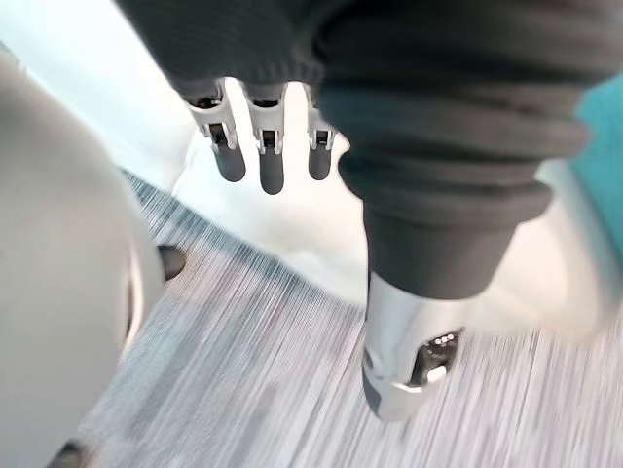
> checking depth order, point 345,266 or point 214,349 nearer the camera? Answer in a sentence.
It looks like point 345,266 is nearer.
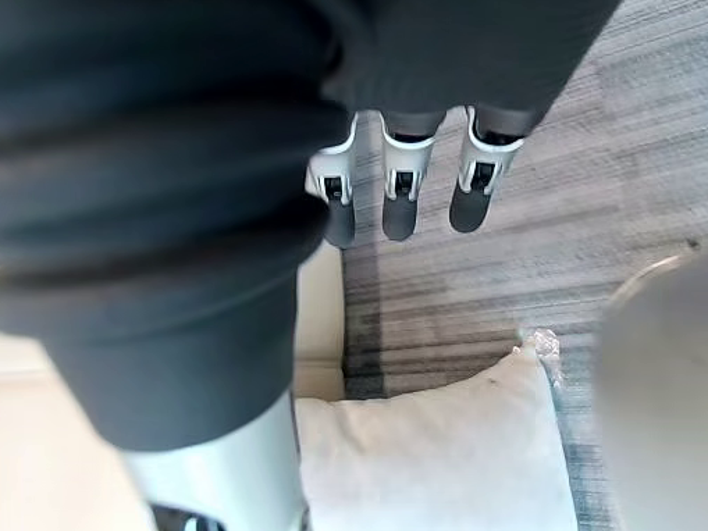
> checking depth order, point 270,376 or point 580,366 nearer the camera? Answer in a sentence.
It looks like point 270,376 is nearer.
